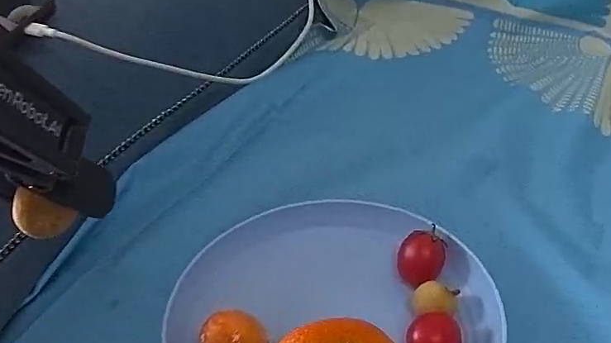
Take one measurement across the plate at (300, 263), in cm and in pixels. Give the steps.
Actual span ≈ 19.8 cm
Edges: (169, 299), (502, 303)
Apparent span = √((502 − 169)² + (303 − 299)²) = 333 px
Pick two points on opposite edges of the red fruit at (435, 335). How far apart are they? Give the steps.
Actual span ≈ 3.1 cm
Edges: (406, 340), (460, 331)
Apparent span = √((460 − 406)² + (340 − 331)²) = 55 px
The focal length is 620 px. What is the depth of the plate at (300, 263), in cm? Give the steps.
Distance from the camera = focal length × actual span ÷ apparent span = 620 × 19.8 ÷ 333 = 36.9 cm
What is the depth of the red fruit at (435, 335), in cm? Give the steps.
Distance from the camera = focal length × actual span ÷ apparent span = 620 × 3.1 ÷ 55 = 34.9 cm
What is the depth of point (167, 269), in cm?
41.1
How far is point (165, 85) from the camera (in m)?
0.485
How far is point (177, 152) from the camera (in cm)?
49.6
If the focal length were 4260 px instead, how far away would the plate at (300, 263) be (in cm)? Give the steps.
Distance from the camera = focal length × actual span ÷ apparent span = 4260 × 19.8 ÷ 333 = 253.3 cm
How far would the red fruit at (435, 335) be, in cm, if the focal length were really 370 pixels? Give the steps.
Distance from the camera = focal length × actual span ÷ apparent span = 370 × 3.1 ÷ 55 = 20.9 cm
